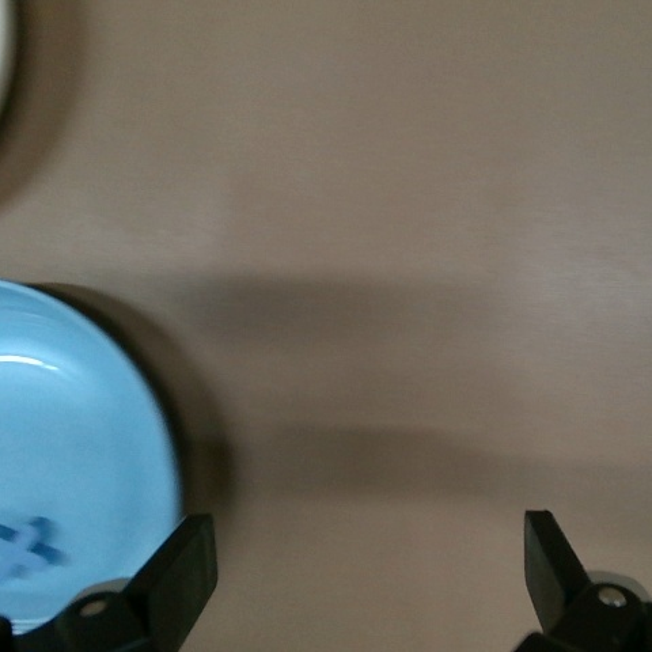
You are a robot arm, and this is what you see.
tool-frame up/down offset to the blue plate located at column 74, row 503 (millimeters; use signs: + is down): +40
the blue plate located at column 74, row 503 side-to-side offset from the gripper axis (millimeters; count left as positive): +156
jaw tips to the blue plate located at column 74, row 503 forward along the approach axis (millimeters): 97
